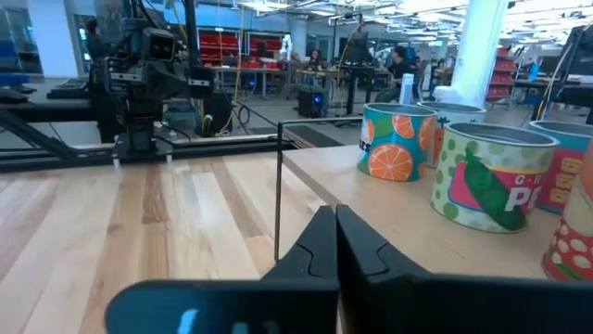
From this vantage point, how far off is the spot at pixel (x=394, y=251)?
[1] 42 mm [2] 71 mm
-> [2] 71 mm
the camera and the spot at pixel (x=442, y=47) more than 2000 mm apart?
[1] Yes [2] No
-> [1] Yes
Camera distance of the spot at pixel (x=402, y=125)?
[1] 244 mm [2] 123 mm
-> [1] 244 mm
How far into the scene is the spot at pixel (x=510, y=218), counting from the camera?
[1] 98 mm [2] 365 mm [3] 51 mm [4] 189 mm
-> [4] 189 mm
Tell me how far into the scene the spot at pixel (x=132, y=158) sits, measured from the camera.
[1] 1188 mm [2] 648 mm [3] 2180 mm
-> [2] 648 mm
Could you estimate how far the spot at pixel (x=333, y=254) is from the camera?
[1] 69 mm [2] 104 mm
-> [1] 69 mm
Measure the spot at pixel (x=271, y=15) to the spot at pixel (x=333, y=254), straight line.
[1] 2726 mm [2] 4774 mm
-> [2] 4774 mm
